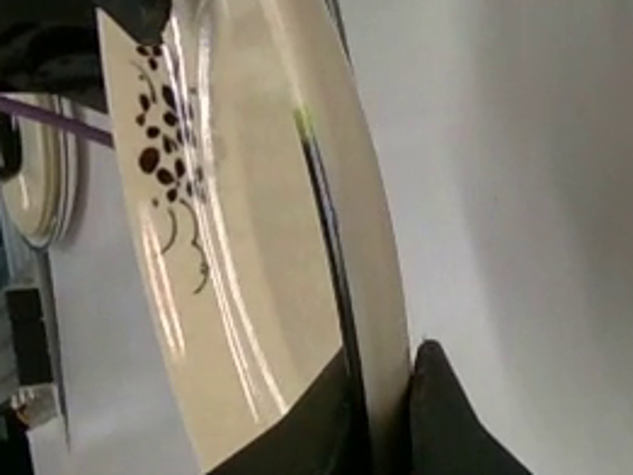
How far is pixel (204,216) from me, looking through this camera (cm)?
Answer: 22.0 cm
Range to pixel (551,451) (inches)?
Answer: 14.3 in
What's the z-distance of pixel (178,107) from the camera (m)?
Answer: 0.215 m
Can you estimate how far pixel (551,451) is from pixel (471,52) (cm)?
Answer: 16.5 cm
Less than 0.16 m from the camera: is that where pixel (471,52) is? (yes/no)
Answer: no
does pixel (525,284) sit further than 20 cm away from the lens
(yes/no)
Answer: yes
